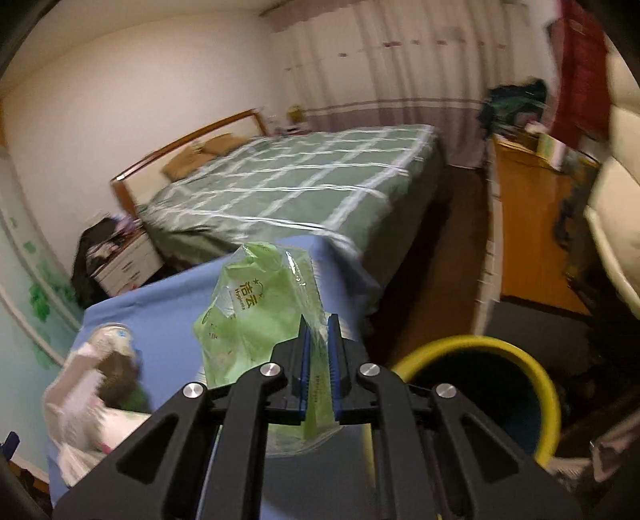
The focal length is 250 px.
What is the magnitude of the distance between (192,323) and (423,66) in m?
2.873

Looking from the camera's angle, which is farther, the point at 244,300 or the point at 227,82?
the point at 227,82

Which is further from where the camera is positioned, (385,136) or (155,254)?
(155,254)

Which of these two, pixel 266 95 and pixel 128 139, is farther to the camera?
pixel 266 95

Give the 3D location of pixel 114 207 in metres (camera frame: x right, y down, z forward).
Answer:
(-1.889, -0.503, 1.662)

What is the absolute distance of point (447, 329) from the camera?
1029 mm

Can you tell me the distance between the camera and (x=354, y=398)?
0.070 meters

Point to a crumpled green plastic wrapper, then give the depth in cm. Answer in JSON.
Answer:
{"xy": [256, 315], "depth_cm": 15.4}

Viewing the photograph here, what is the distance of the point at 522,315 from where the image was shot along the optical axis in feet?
1.323

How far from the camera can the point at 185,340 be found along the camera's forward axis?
0.311 metres

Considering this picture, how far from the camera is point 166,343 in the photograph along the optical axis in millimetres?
315

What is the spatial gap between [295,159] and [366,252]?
3.595 ft

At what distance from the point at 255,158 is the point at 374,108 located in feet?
5.138

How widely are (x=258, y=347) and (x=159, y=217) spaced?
5.912 feet

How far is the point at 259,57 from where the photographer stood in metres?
2.377

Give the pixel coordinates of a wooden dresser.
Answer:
[532, 223]

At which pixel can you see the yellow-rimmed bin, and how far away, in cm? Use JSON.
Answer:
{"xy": [478, 348], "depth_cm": 25.0}

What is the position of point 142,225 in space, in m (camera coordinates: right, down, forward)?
(-1.523, -0.322, 1.731)

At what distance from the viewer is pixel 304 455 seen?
0.170 m

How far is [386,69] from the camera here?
200.8 centimetres
